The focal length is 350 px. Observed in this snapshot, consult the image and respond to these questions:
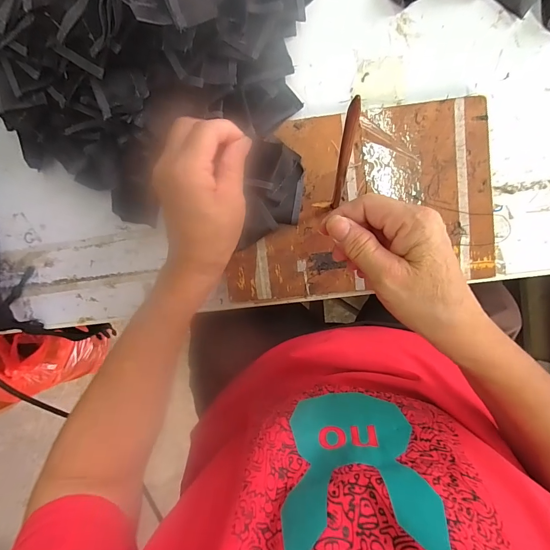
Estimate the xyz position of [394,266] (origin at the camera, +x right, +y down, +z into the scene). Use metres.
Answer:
(0.072, -0.005, 0.202)

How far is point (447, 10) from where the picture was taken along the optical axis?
33.2 cm

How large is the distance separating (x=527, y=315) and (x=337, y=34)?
87.9cm

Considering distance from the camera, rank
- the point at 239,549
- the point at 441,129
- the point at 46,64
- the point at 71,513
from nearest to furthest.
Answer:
the point at 239,549 → the point at 71,513 → the point at 46,64 → the point at 441,129

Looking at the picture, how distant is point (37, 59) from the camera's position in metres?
0.292

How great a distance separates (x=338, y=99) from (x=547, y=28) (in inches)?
8.14

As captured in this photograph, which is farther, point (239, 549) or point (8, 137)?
point (8, 137)

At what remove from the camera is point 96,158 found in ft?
1.159

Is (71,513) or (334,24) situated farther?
(334,24)

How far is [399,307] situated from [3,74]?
37.8 centimetres

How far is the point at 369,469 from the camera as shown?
20.4 centimetres

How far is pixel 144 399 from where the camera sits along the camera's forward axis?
10.89 inches

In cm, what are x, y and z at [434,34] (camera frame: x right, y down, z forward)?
(15.9, -23.7, 33.5)

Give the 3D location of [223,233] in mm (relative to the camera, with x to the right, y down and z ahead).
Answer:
(-36, -30, 249)

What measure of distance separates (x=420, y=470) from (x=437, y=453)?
0.079ft

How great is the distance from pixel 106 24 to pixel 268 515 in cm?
34.4

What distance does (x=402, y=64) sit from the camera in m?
0.341

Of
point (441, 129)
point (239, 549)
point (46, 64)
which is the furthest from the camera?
point (441, 129)

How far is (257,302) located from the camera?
0.368 meters

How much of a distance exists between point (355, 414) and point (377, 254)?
0.132 meters

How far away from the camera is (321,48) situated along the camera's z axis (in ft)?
1.146

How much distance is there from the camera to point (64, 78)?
29.9cm

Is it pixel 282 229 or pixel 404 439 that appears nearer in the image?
pixel 404 439
